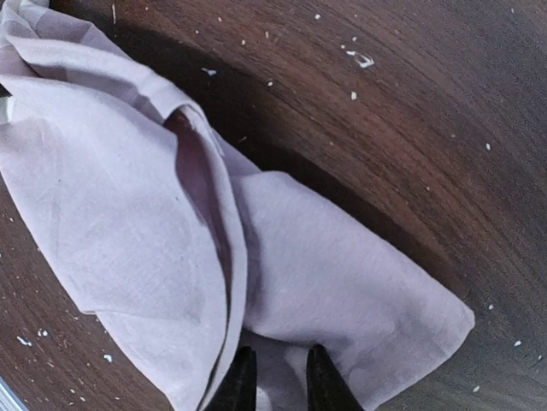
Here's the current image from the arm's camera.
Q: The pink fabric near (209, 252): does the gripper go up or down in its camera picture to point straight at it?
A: up
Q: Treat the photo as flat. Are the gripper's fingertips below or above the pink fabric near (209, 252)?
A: below
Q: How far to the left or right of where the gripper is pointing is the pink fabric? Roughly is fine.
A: 2 cm left
